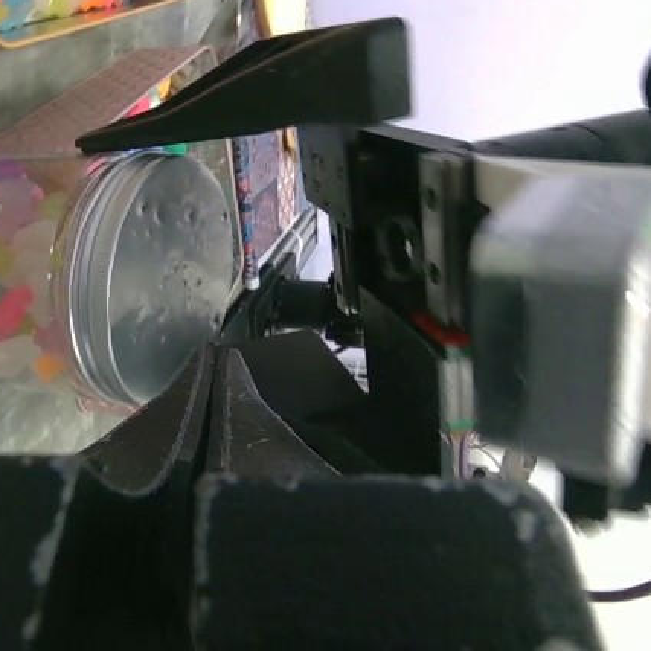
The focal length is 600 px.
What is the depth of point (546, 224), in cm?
9.4
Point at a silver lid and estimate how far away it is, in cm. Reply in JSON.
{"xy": [151, 262], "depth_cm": 18.5}
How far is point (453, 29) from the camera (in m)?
0.827
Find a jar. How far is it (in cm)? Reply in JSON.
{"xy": [81, 273], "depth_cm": 16.9}
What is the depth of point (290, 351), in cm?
23.3
